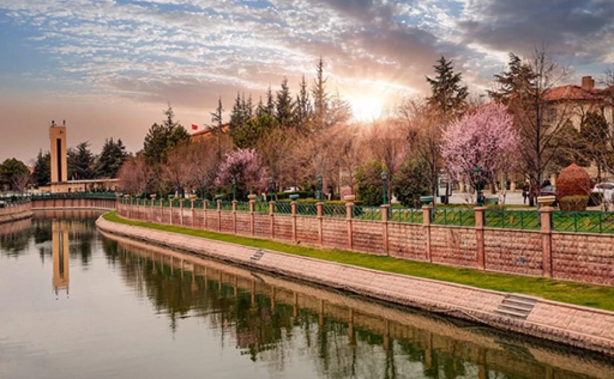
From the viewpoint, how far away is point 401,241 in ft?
96.0

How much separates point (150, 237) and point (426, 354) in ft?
135

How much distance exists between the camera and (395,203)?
50.8 meters

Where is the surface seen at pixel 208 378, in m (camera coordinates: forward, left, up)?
(16.81, 2.86, -5.50)

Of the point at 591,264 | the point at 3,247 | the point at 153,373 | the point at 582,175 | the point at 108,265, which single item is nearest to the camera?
the point at 153,373

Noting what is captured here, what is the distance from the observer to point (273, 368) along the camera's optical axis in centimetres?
1770

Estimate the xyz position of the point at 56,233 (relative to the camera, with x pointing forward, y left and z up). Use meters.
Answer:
(67.31, 29.10, -5.12)

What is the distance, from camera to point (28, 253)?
4853 centimetres

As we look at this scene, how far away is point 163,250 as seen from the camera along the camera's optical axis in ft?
160

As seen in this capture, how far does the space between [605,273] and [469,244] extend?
6257mm

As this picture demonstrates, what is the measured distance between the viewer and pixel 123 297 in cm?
2938

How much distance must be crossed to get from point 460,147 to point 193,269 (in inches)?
786

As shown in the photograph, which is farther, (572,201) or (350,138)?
(350,138)

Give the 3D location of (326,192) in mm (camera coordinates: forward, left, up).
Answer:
(60562, -2080, -301)

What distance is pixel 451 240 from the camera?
26469 millimetres

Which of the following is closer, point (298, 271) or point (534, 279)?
point (534, 279)

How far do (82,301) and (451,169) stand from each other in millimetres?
26331

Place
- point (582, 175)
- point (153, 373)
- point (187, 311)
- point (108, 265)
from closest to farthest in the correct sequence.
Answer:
point (153, 373)
point (187, 311)
point (582, 175)
point (108, 265)

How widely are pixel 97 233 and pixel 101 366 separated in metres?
51.7

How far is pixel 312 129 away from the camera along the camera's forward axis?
63562 mm

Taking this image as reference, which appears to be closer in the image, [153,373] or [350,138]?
[153,373]

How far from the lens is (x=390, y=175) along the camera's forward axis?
44.1m

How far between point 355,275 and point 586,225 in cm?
1024
